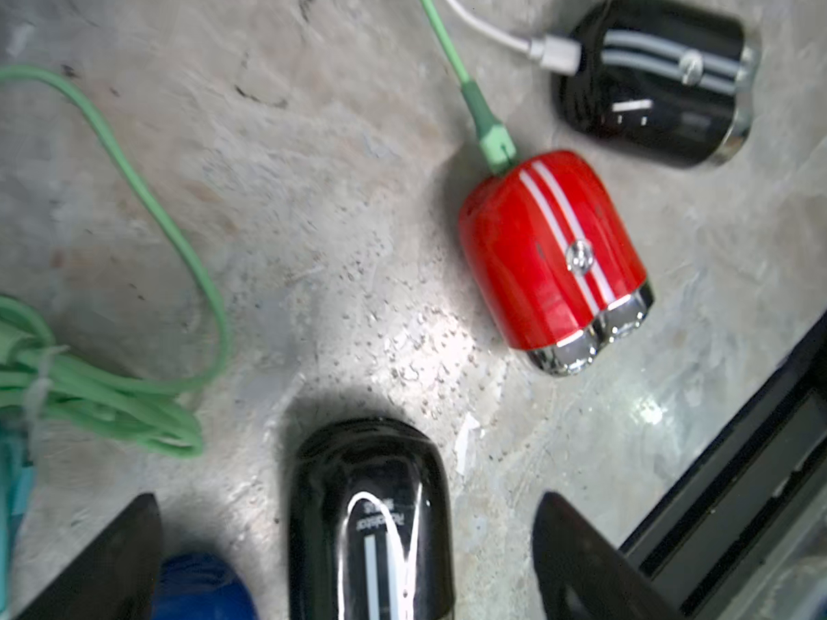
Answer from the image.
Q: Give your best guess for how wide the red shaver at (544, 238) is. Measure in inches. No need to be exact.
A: 2 in or so.
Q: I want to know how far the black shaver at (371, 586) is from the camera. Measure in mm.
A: Roughly 140 mm from the viewpoint.
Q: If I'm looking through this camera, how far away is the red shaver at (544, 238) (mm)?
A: Estimated at 154 mm.
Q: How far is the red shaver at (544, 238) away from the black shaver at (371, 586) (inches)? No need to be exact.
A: About 5 in.
